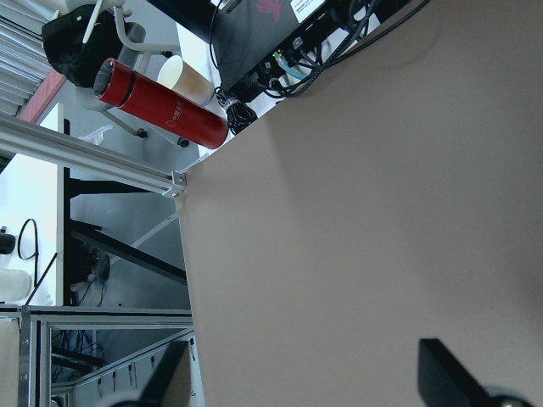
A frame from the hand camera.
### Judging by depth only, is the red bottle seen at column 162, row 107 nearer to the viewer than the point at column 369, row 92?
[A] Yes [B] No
[B]

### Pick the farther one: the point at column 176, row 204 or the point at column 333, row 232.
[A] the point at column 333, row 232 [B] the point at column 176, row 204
[B]

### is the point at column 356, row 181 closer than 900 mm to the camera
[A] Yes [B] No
[A]

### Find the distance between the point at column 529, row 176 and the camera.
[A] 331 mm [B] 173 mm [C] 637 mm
[A]

